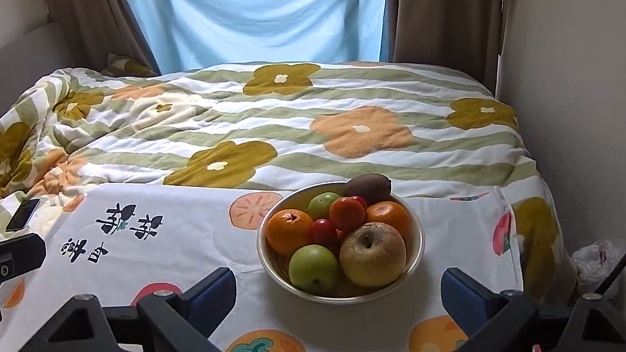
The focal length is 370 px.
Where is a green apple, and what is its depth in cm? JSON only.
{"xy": [312, 268], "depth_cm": 37.7}
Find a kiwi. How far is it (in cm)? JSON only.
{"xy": [373, 187], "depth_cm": 46.6}
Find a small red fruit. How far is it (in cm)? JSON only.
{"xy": [348, 213], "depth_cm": 40.6}
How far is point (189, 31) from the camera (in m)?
1.625
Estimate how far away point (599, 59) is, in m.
0.742
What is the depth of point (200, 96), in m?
1.274
